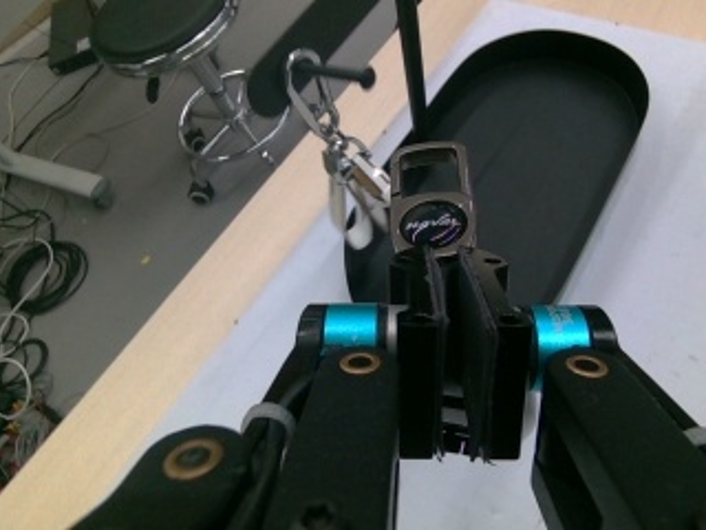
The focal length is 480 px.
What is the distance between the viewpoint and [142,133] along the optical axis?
155.0 cm

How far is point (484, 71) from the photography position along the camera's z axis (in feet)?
1.350

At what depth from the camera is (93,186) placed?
1.387 metres

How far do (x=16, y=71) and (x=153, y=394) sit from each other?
208.6 cm

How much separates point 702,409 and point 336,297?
0.789 ft

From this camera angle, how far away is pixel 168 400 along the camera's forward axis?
1.213ft

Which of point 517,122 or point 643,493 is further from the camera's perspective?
point 517,122

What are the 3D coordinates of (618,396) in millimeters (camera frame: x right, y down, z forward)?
(35, 18, 61)

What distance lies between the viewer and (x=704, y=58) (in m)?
0.366

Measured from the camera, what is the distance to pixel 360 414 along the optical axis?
0.199 ft

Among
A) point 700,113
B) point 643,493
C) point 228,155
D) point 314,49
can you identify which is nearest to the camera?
point 643,493

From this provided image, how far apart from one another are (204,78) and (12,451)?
94.2 cm

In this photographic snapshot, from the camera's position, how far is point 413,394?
3.16 inches

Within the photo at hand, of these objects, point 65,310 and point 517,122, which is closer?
point 517,122

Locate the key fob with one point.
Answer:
(433, 206)

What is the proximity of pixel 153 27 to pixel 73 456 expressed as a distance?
0.875 m

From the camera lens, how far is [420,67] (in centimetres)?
30.4

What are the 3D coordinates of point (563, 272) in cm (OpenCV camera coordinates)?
(14.2, 0.5, 31.0)
